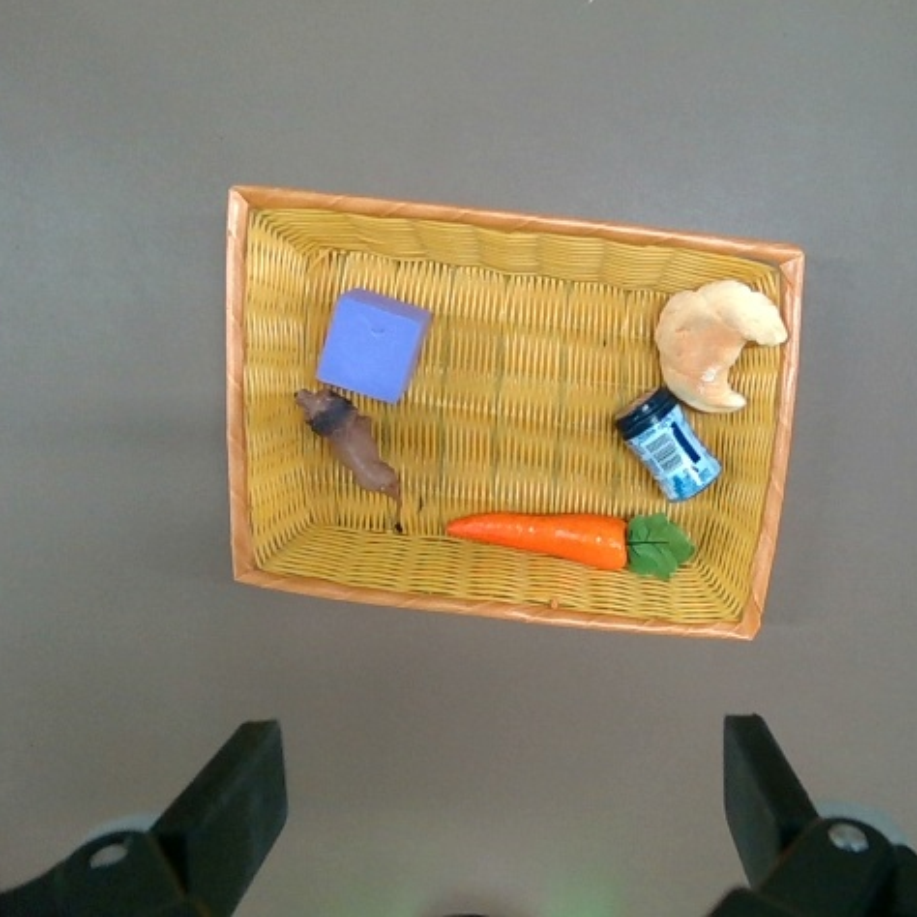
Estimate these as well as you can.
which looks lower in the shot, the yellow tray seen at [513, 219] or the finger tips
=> In the shot, the finger tips appear lower than the yellow tray seen at [513, 219].
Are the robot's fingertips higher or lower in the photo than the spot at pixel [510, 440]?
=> In the photo, the robot's fingertips appear lower than the spot at pixel [510, 440].
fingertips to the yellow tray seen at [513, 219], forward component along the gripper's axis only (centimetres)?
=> Looks like 35.4 cm.
